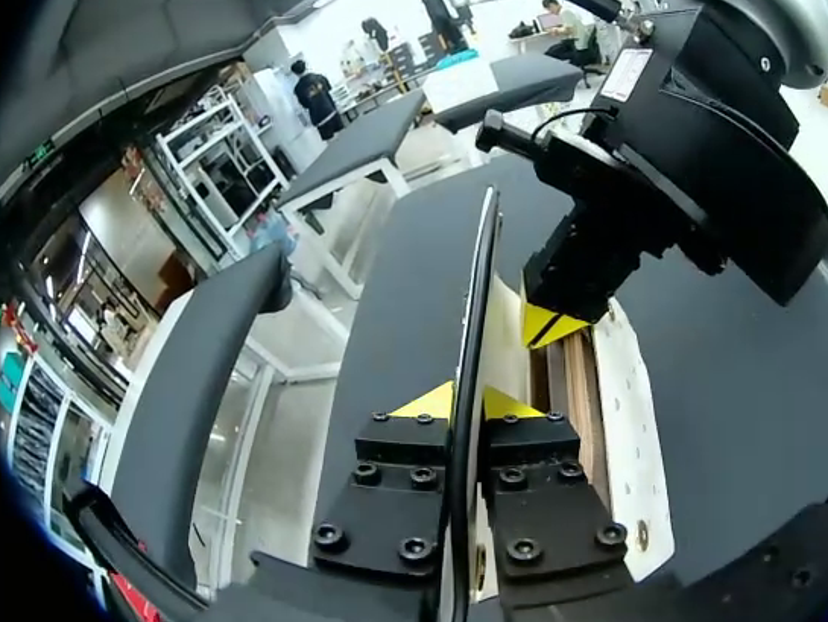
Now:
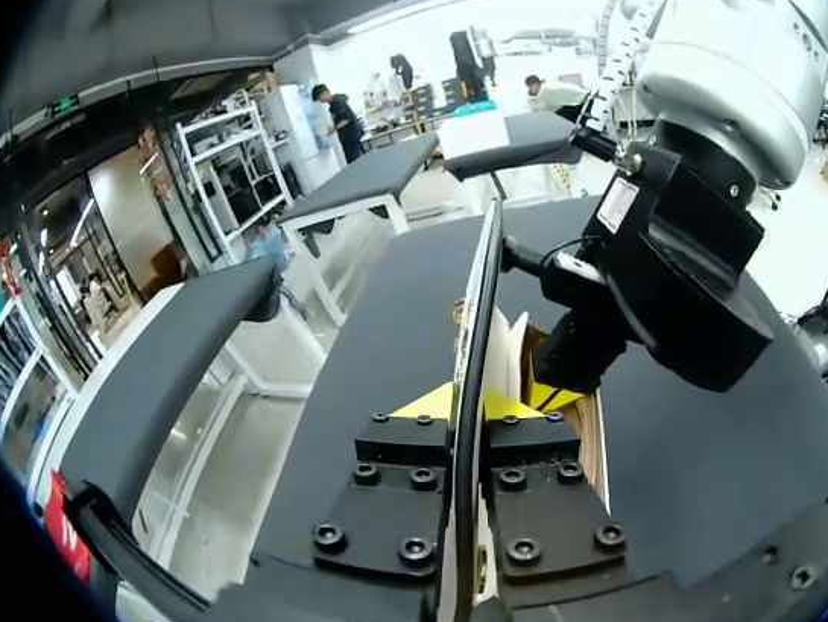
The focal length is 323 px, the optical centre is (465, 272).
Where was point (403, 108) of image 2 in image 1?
[383, 70]
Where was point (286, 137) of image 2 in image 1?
[269, 122]
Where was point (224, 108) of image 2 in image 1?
[201, 108]
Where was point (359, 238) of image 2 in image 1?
[361, 206]
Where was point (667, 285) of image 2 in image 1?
moved
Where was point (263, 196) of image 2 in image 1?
[258, 184]
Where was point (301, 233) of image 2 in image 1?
[301, 213]
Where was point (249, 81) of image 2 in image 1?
[222, 76]
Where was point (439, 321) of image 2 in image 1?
[456, 282]
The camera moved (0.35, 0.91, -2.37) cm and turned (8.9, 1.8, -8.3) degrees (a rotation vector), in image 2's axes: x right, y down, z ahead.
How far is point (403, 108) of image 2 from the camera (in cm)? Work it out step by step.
Match in image 1: (383, 70)
Lens distortion: too large to triangulate
Depth ≈ 523.4 cm
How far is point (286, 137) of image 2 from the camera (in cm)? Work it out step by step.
Match in image 1: (269, 122)
Lens distortion: too large to triangulate
Depth ≈ 406.3 cm
